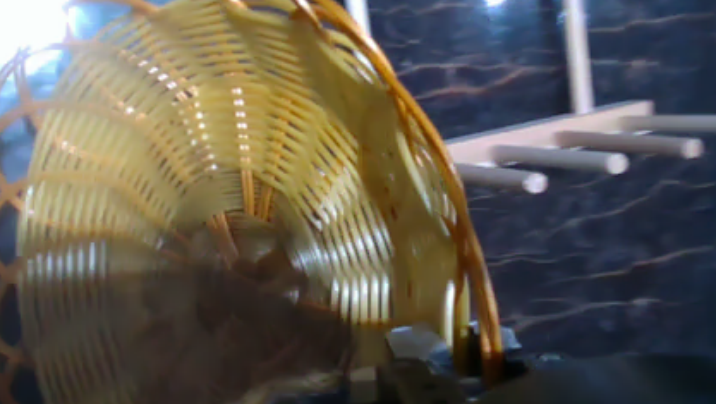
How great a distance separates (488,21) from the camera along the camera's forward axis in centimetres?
43.7

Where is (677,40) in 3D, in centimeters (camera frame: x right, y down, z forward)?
(19.7, -10.0, 49.0)

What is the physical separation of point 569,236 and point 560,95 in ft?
0.28

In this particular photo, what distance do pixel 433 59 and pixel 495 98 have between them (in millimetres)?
45

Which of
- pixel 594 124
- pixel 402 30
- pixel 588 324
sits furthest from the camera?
pixel 588 324

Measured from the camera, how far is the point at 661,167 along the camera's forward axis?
1.632 ft

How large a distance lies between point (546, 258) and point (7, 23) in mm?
320

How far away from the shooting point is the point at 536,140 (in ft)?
1.45

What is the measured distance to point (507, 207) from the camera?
457mm

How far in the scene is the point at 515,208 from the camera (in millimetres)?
459

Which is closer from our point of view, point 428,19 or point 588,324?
point 428,19

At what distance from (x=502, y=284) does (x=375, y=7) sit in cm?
17.6

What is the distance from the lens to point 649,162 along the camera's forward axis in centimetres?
49.3

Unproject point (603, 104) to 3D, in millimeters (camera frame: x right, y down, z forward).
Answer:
(146, -59, 474)

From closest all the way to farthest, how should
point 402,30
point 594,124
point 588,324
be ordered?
point 402,30 < point 594,124 < point 588,324

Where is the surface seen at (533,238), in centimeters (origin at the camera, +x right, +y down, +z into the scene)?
(10.3, 2.1, 46.5)

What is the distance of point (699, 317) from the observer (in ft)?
1.73

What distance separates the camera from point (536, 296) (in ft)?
1.55

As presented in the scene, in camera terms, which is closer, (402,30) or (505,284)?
(402,30)

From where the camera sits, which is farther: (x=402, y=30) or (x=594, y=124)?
(x=594, y=124)

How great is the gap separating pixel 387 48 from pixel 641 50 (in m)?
0.17

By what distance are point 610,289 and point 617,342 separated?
35mm

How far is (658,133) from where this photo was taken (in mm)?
461
